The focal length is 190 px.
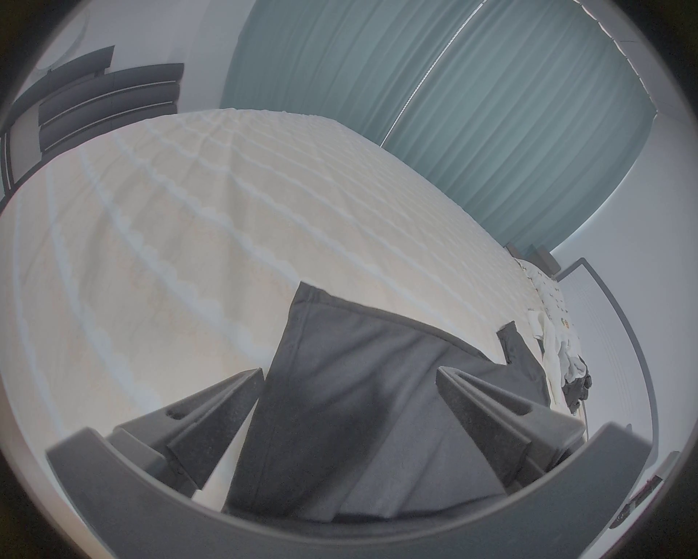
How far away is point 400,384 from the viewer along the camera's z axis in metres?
0.157

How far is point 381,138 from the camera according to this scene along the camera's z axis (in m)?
1.144

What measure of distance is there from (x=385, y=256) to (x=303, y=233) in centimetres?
12.2

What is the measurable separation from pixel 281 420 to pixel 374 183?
1.595 feet

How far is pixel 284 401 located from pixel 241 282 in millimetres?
102

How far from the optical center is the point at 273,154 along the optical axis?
312mm

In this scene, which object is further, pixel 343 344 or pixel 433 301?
pixel 433 301

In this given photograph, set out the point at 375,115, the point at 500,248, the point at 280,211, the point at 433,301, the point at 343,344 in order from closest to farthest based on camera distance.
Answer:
1. the point at 343,344
2. the point at 280,211
3. the point at 433,301
4. the point at 500,248
5. the point at 375,115

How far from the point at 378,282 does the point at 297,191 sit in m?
0.183

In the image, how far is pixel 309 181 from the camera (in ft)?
0.986

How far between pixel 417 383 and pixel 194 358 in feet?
0.626

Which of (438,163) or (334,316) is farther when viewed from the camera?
(438,163)

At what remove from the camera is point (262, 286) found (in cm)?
15.7

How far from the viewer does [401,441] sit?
0.126 meters

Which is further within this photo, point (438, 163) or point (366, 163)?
point (438, 163)

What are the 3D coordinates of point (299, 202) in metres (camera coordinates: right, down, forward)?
(-0.070, -0.110, 0.252)

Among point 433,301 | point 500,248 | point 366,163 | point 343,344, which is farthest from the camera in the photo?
point 500,248

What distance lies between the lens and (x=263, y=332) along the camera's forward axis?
0.136 metres

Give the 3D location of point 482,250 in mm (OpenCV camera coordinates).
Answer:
(506, -110, 614)

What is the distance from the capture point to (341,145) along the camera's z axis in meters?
0.559

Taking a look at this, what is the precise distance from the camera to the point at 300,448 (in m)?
0.095

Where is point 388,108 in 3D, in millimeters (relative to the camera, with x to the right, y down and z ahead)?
(273, -1169, 991)

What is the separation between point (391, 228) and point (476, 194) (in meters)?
1.331
